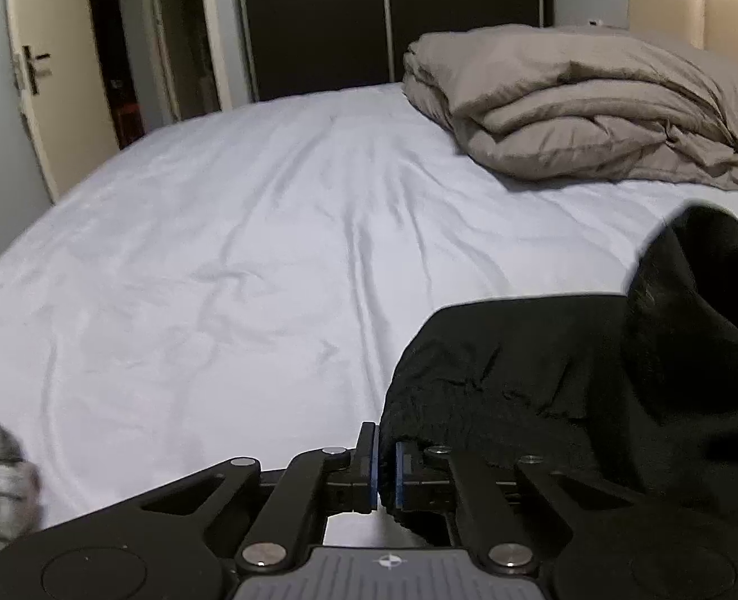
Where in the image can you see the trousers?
(583, 377)

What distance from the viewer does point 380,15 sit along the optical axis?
1.911 meters

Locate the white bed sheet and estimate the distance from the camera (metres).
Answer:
[219, 237], 0.437 metres

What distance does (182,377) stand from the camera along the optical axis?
0.267 meters

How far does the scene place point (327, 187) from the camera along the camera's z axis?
1.706 ft

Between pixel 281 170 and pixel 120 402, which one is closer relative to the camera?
pixel 120 402

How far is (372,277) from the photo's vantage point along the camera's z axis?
0.340 m

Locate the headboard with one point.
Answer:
(723, 17)

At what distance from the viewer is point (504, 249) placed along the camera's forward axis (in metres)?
0.372

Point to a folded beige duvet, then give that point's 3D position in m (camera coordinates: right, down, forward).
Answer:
[583, 107], at (0.297, -0.280, 0.494)

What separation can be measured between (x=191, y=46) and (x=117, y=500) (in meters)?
4.260

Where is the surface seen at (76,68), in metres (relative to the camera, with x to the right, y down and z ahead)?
(-1.557, -1.258, 1.564)

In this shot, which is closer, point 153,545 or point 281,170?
point 153,545

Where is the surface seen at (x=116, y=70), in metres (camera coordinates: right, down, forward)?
(-2.196, -2.036, 2.754)

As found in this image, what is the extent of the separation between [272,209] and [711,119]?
796 millimetres

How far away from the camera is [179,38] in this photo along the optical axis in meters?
2.920

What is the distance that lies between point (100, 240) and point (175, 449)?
1.374 ft

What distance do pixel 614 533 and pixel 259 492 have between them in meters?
0.077

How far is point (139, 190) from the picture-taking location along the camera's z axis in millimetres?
661

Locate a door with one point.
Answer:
(42,69)

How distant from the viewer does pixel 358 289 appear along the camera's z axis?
1.073ft
